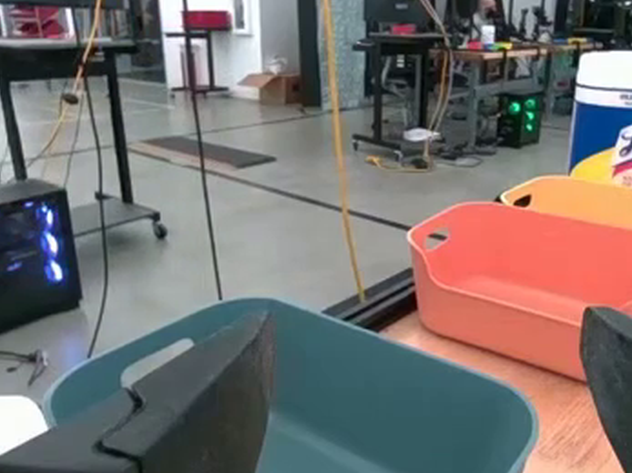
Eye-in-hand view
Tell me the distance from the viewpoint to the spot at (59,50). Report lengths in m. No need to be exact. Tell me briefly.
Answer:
2.3 m.
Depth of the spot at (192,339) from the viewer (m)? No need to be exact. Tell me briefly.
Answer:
0.3 m, roughly.
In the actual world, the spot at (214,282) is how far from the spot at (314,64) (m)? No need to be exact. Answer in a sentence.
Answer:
That's roughly 3.2 m.
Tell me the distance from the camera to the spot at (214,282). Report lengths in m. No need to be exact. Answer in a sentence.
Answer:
It's about 2.3 m away.
